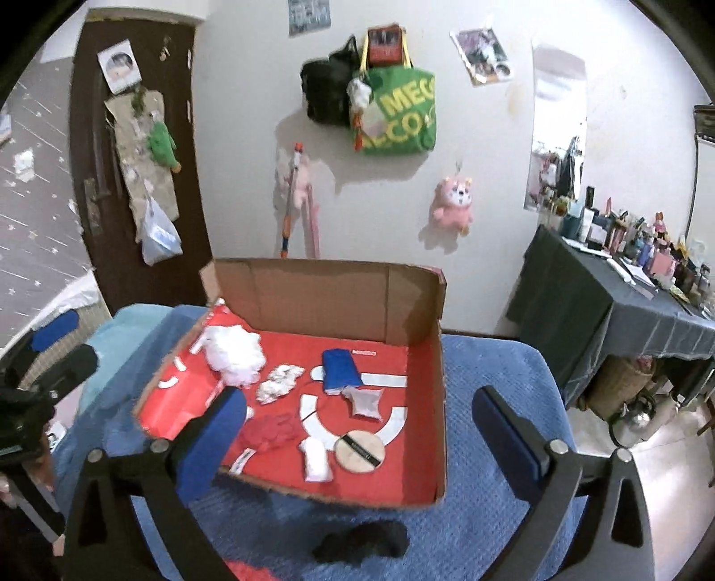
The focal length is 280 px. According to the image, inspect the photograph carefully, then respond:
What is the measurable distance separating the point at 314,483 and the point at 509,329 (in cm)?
149.2

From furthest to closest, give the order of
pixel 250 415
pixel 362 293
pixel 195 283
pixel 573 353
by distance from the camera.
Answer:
1. pixel 195 283
2. pixel 573 353
3. pixel 362 293
4. pixel 250 415

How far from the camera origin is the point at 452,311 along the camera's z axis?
1.44 metres

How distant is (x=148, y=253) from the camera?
1000 millimetres

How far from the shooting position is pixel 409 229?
1.24 metres

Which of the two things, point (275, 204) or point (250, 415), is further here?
point (275, 204)

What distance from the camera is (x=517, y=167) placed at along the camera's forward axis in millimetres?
944

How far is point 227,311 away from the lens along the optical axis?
0.44 metres

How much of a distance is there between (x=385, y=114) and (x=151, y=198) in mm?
1089

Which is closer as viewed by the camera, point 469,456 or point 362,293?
point 469,456

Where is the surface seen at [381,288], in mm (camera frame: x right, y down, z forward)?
(33, -29, 380)

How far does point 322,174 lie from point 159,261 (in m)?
0.96

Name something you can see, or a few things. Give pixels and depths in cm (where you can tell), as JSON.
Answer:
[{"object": "red floor", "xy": [393, 477], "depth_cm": 25.5}, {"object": "blue cloth", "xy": [491, 380]}, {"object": "dark door", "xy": [101, 141]}, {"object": "cream scrunchie", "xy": [279, 381], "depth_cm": 33.3}, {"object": "round powder puff", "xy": [355, 456], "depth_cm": 26.8}, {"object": "dark cloth", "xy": [626, 313]}]

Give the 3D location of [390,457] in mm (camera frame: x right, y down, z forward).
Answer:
(37, 167, 276)

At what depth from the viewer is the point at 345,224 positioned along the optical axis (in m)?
1.30

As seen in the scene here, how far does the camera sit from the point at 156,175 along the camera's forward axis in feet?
3.10

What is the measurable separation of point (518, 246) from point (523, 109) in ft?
2.21

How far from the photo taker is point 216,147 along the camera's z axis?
117.0cm
